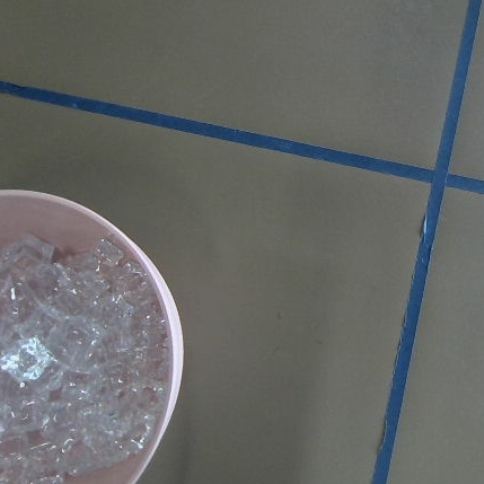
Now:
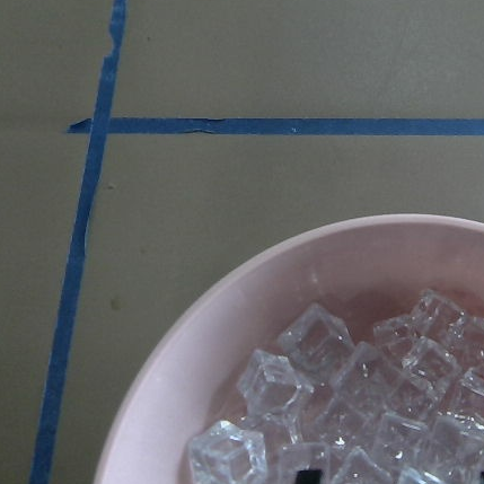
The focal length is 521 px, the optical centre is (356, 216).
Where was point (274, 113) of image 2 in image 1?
[60, 90]
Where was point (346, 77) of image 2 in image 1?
[119, 72]
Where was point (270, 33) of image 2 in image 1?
[72, 26]
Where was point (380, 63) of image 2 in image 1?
[146, 66]
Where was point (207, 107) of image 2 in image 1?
[14, 76]
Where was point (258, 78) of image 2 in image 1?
[55, 60]
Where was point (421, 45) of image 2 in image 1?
[180, 58]
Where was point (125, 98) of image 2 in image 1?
out of view
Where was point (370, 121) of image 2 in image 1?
[127, 110]
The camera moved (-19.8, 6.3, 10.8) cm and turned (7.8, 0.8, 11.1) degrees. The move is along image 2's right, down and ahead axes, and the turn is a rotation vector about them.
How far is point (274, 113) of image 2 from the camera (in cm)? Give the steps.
In image 1: (60, 90)
Lens distortion: small
Without the rotation = (60, 90) rotated by (-7.8, -0.8, -11.1) degrees = (43, 221)
Disparity in x = 43 - 274 = -231 px
Pixels from centre = 43 - 356 = -313 px
Depth = (focal length * move right - pixels from centre * move ahead) / disparity = (521 * (-19.8) - (-313) * 10.8) / (-231) = (-10315.8 - (-3380.4)) / (-231) = -6935.4 / (-231) = 30.0 cm
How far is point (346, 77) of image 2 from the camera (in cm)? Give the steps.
In image 1: (119, 72)
Lens distortion: small
Without the rotation = (119, 72) rotated by (-7.8, -0.8, -11.1) degrees = (99, 193)
Disparity in x = 99 - 346 = -247 px
Pixels from centre = 99 - 356 = -257 px
Depth = (focal length * move right - pixels from centre * move ahead) / disparity = (521 * (-19.8) - (-257) * 10.8) / (-247) = (-10315.8 - (-2775.6)) / (-247) = -7540.2 / (-247) = 30.5 cm
